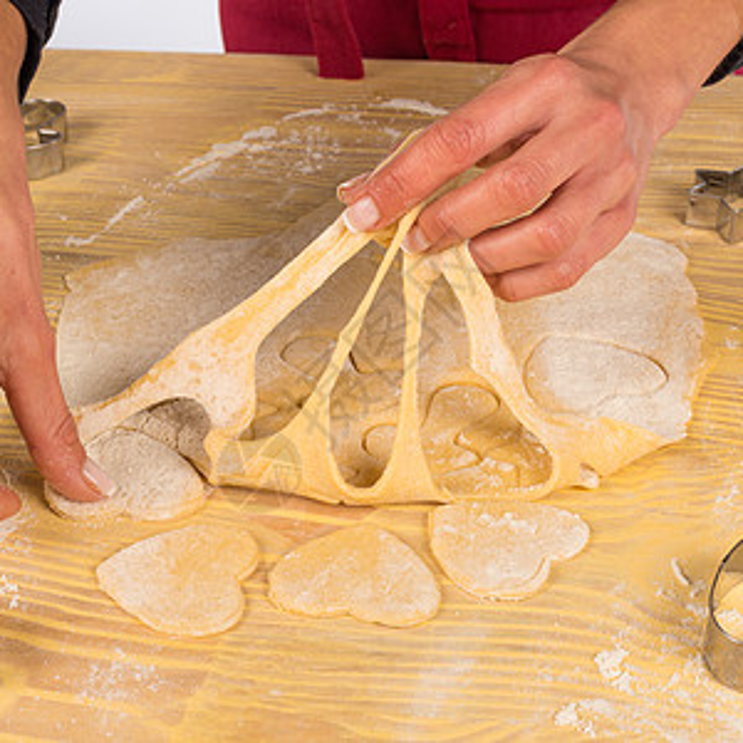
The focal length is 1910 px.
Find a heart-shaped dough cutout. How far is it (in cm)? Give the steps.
Location: (357, 578)
Opposite edges: (271, 573), (437, 585)
Apparent size = √((437 - 271)² + (585 - 573)²) = 166 px
Physical size ≈ 6.7 cm
Distance from the camera = focal length × physical size / apparent size = 1910 × 6.7 / 166 = 77.1 cm
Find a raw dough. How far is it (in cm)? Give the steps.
Location: (387, 367)
Opposite edges: (60, 352), (694, 377)
Apparent size = √((694 - 60)² + (377 - 352)²) = 634 px
Physical size ≈ 28.8 cm
Distance from the camera = focal length × physical size / apparent size = 1910 × 28.8 / 634 = 86.8 cm
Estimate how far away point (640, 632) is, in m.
0.75
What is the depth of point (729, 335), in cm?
92.0
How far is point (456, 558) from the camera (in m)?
0.78
